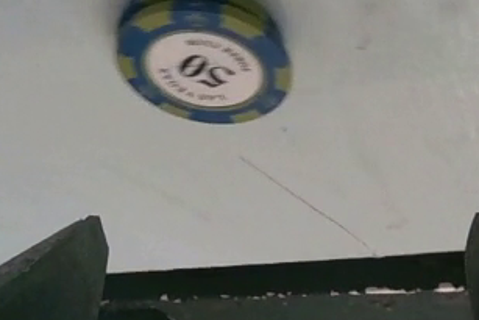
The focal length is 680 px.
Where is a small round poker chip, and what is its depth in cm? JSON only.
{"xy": [200, 50], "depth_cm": 14.9}
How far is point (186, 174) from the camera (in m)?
0.213
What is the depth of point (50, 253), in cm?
11.7
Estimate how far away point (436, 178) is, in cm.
20.0
